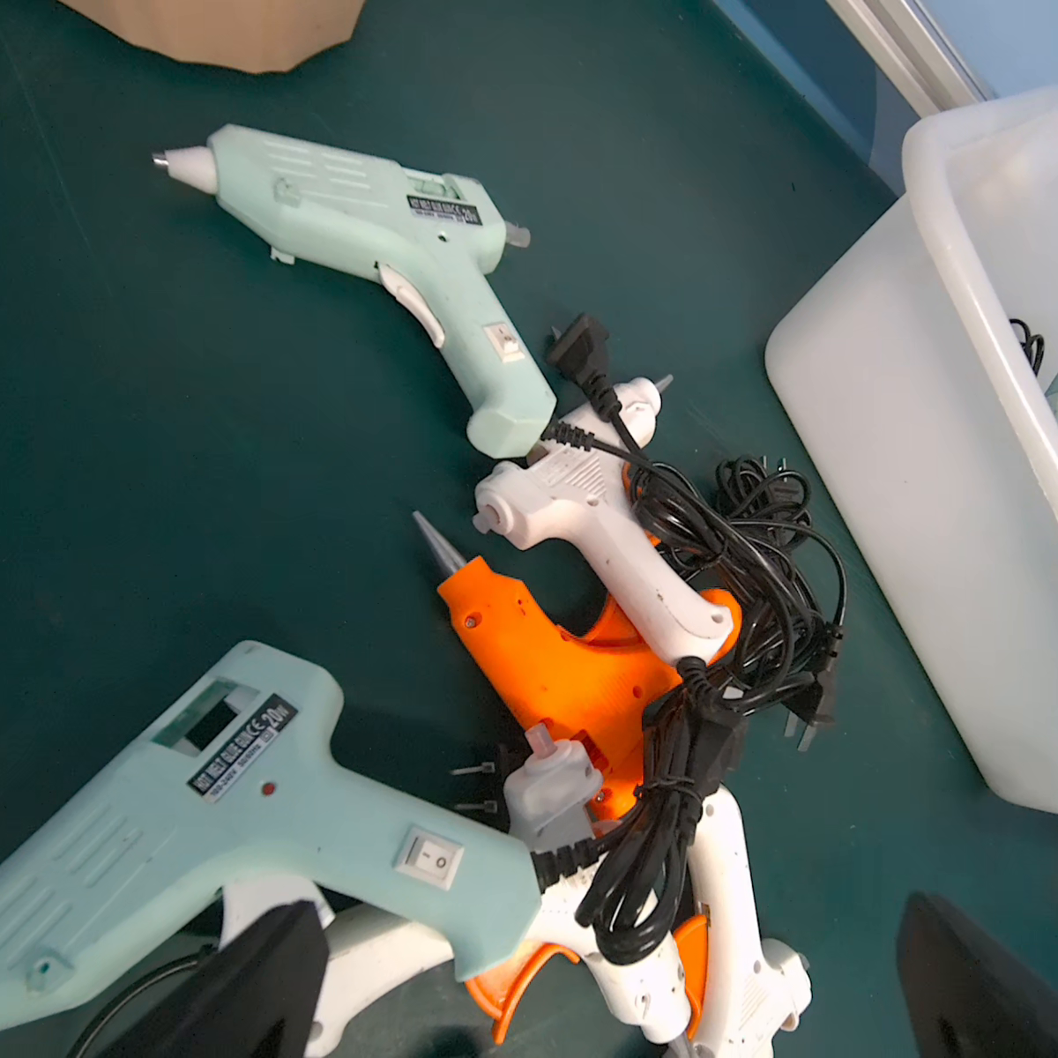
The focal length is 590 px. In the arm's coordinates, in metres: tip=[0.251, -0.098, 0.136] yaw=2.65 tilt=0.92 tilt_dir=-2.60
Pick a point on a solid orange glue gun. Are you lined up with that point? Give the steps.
Solid orange glue gun: at (577, 685)
Spot straight below the gripper: (459, 850)
Error right in the image ≈ 0.047 m
Error up in the image ≈ 0.043 m
Image right, in the arm's axes = (cos(yaw), sin(yaw)) = (cos(2.65), sin(2.65)) = (-0.882, 0.472)
Image up, in the arm's axes = (-sin(yaw), cos(yaw)) = (-0.472, -0.882)
Move = error right × image right + error up × image up = 0.047 × (-0.882, 0.472) + 0.043 × (-0.472, -0.882) = (-0.062, -0.016) m
Goal = tip + move = (0.251, -0.098) + (-0.062, -0.016) = (0.189, -0.114) m
Length of the move = √((-0.062)² + (-0.016)²) = 0.064 m
Lined up (within 0.02 m)? 0.064 ≥ 0.02, so no
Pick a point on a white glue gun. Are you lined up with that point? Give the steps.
White glue gun: at (560, 497)
Spot straight below the gripper: (459, 850)
Error right in the image ≈ 0.036 m
Error up in the image ≈ 0.105 m
Image right, in the arm's axes = (cos(yaw), sin(yaw)) = (cos(2.65), sin(2.65)) = (-0.882, 0.472)
Image up, in the arm's axes = (-sin(yaw), cos(yaw)) = (-0.472, -0.882)
Move = error right × image right + error up × image up = 0.036 × (-0.882, 0.472) + 0.105 × (-0.472, -0.882) = (-0.081, -0.076) m
Goal = tip + move = (0.251, -0.098) + (-0.081, -0.076) = (0.170, -0.174) m
Length of the move = √((-0.081)² + (-0.076)²) = 0.111 m
Lined up (within 0.02 m)? 0.111 ≥ 0.02, so no
